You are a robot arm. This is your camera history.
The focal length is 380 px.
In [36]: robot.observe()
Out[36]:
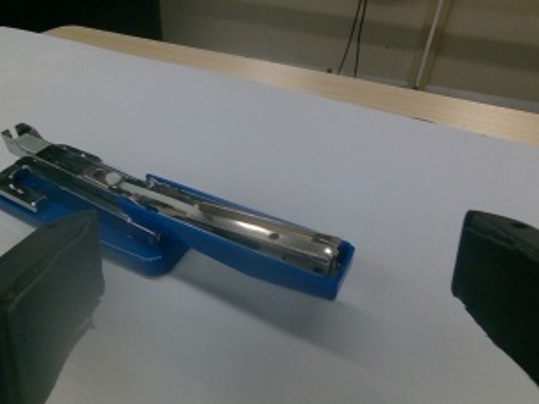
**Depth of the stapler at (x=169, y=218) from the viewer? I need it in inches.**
6.9

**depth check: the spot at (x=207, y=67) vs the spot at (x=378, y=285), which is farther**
spot at (x=207, y=67)

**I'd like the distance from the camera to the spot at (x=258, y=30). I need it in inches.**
56.0

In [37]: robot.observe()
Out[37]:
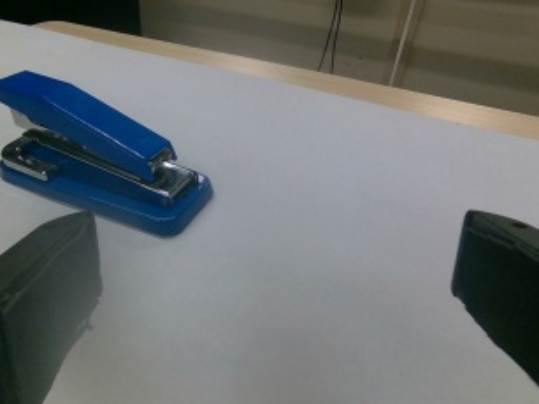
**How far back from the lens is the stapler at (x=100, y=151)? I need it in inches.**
7.9

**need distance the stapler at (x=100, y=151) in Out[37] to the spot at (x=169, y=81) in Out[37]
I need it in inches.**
7.0

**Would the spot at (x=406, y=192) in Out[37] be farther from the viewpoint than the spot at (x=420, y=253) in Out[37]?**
yep

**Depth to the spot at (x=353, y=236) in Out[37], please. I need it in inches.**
8.3

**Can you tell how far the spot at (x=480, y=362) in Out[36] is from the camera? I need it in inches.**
6.4

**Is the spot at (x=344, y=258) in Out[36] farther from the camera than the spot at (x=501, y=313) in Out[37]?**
yep

